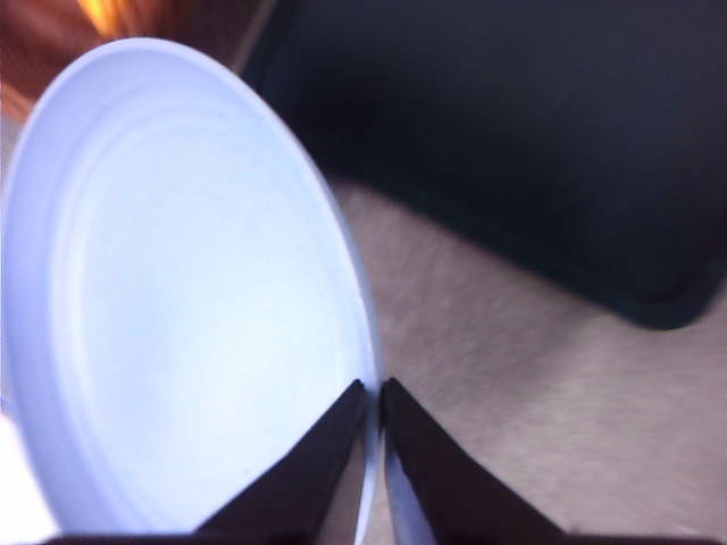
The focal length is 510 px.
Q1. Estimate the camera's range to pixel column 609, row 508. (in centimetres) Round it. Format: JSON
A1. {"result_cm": 24}

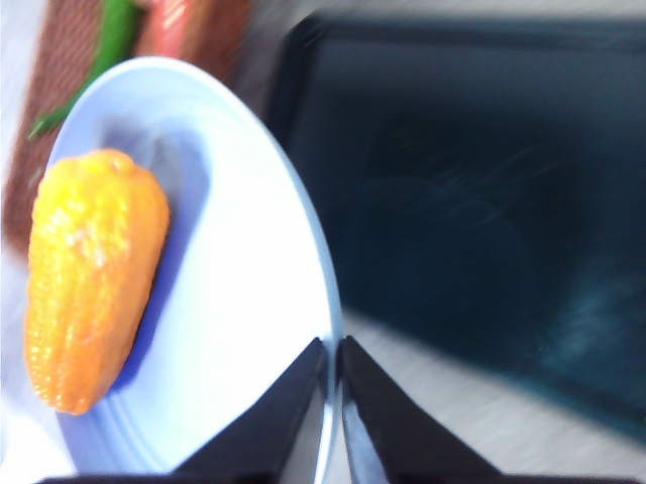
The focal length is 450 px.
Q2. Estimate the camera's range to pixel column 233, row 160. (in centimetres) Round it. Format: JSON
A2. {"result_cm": 14}

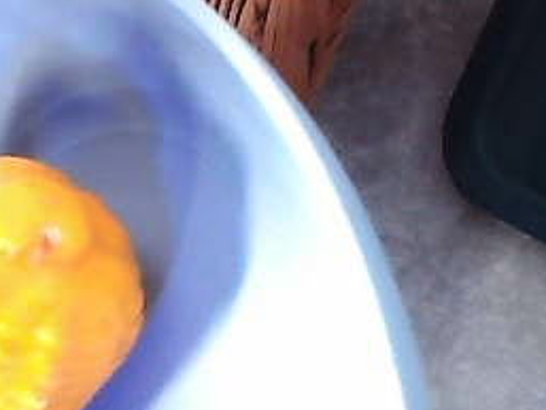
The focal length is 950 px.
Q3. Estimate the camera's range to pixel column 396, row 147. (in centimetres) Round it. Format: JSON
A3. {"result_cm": 29}

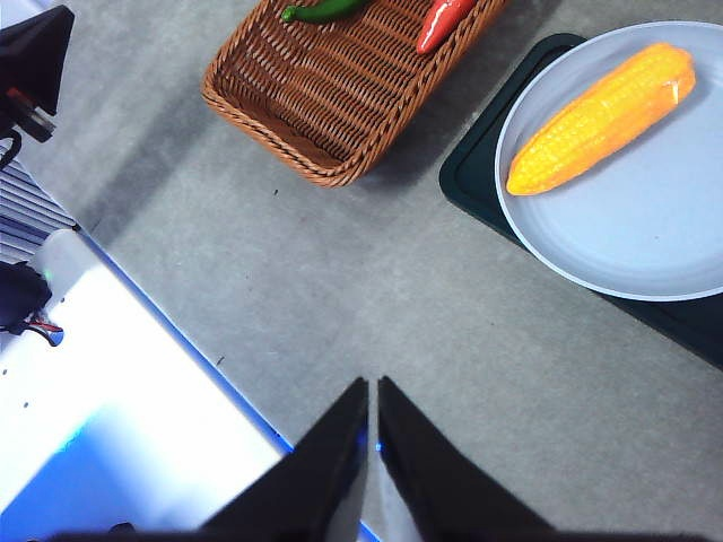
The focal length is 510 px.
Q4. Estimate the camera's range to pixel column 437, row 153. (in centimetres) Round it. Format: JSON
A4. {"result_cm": 42}

